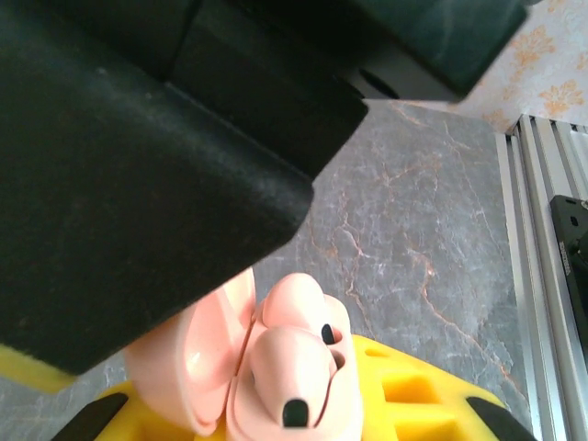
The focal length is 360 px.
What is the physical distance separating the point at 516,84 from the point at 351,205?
0.374 m

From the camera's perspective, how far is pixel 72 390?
241 mm

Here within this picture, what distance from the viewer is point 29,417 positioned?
0.228 m

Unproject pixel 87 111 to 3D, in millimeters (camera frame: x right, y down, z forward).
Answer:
(-18, -10, 33)

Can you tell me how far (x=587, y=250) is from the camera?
1.106 ft

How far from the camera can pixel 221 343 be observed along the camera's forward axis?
0.204 ft

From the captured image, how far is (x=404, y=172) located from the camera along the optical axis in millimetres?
441

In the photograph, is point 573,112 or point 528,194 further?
point 573,112

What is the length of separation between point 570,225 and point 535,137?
198mm

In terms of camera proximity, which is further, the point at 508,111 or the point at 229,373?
the point at 508,111

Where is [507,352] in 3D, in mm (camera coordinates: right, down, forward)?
(171, 103, 281)

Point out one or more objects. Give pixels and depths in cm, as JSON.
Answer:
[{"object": "grey veined table", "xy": [412, 239], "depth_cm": 36.2}, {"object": "pale pink charging case", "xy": [262, 390], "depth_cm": 5.6}, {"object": "metal rail", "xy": [537, 276], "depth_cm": 34.9}]

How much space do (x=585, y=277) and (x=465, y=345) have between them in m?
0.154

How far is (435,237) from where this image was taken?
36.5 cm

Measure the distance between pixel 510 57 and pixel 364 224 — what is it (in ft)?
1.259

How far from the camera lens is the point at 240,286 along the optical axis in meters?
0.081

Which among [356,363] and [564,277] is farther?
[564,277]

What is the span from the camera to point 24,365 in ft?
0.139
